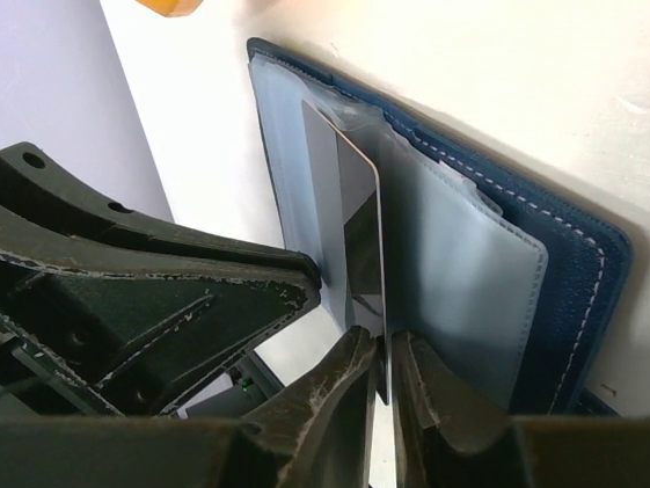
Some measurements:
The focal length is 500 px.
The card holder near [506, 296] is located 49 millimeters from the end effector's fingertips.
